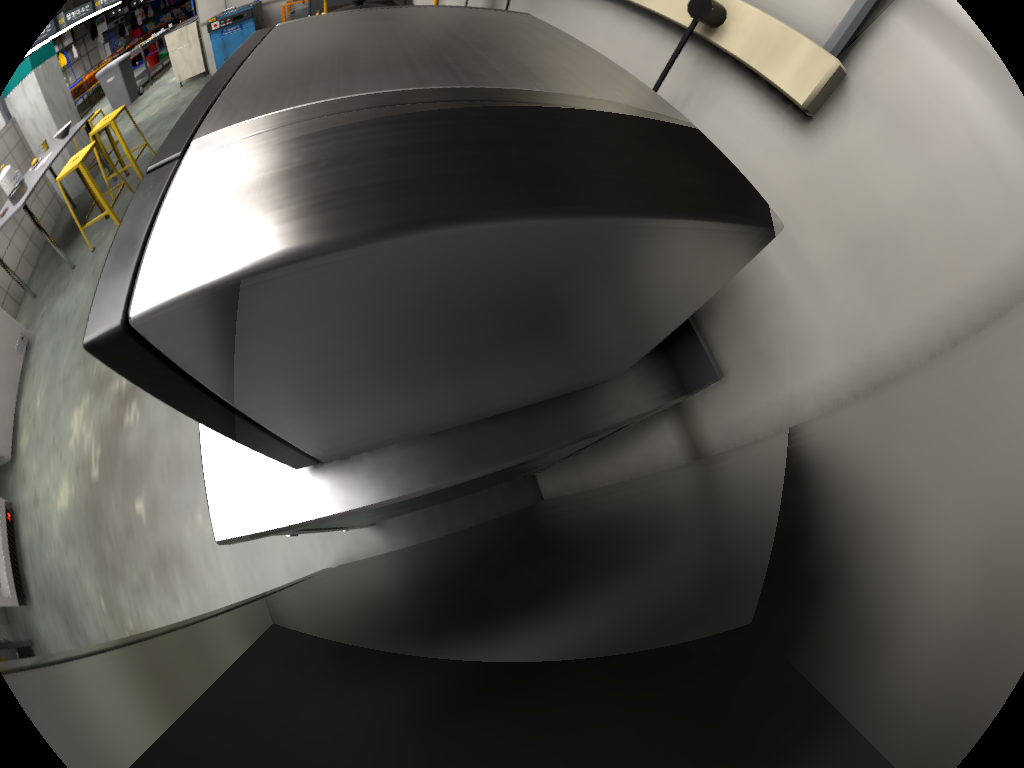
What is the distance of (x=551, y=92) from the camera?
167mm

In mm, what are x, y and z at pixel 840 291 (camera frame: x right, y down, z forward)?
(313, -88, 226)

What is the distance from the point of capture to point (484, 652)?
4.66 inches

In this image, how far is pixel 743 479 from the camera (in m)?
0.226

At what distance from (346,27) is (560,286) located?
35.5cm

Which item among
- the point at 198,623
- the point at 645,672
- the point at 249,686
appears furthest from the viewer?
the point at 198,623

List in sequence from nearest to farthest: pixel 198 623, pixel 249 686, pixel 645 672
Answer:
1. pixel 645 672
2. pixel 249 686
3. pixel 198 623

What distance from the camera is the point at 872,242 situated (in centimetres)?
17.7

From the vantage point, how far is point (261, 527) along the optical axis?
28.5cm

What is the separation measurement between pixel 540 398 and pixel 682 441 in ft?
0.916

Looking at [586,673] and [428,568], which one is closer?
[586,673]

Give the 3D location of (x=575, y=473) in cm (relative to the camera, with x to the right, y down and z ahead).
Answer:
(16.8, 23.7, 90.6)

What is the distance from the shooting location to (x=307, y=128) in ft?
0.370

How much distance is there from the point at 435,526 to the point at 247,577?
2.389 feet

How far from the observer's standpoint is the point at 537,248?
0.434ft

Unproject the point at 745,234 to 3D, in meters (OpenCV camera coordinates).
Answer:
(0.144, -0.092, 0.172)

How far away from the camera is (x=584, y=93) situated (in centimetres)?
17.7

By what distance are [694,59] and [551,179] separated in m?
0.394

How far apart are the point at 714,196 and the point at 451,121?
144 mm

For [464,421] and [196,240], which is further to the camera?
[464,421]

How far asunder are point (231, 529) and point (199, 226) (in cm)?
34.2

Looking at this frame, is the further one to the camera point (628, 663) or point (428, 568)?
point (428, 568)

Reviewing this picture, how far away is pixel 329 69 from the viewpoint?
142 millimetres
